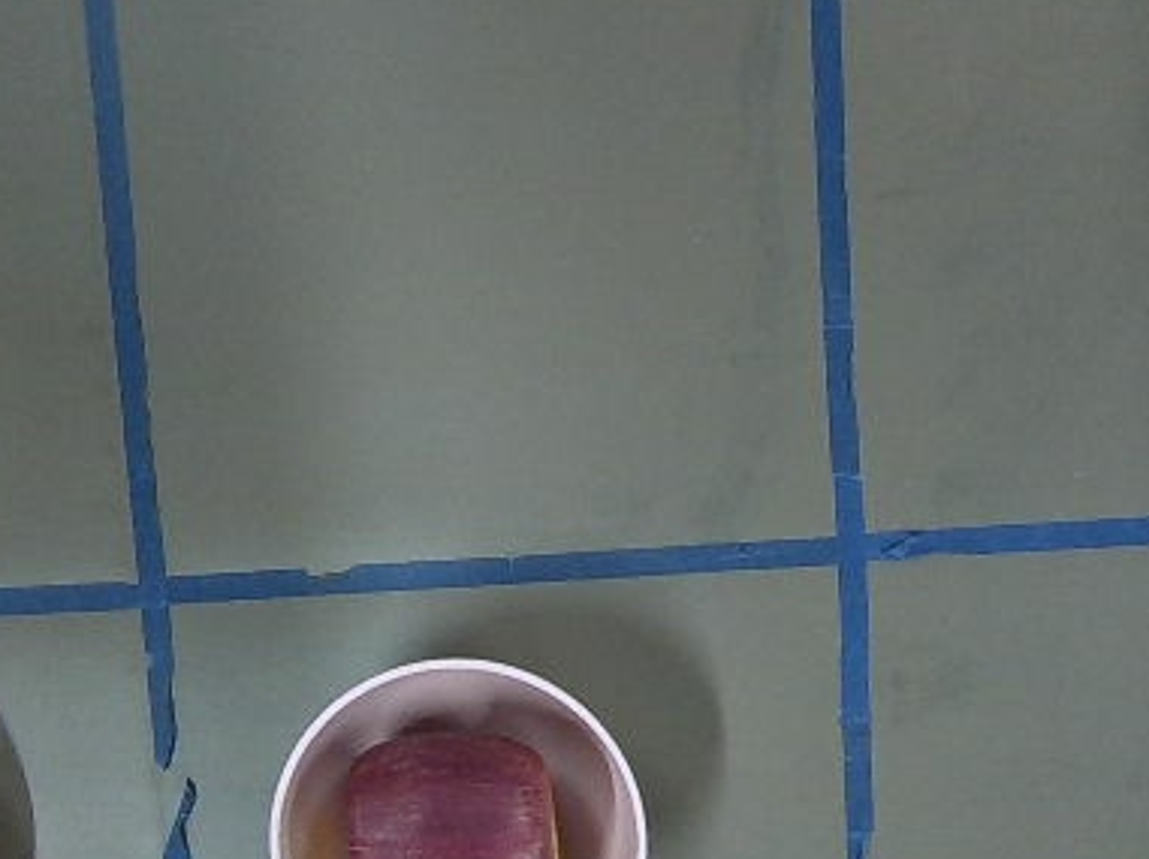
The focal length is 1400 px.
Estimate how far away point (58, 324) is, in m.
0.48
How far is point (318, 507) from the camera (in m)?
0.48
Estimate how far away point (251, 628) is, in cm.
48.9
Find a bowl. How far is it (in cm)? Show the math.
Pixel: (453, 694)
Endpoints: (272, 840), (646, 840)
Size in the image = 646 - 272 = 374 px
Physical size: about 11.9 cm
Depth = focal length * physical size / size in the image = 1400 * 11.9 / 374 = 44.5 cm
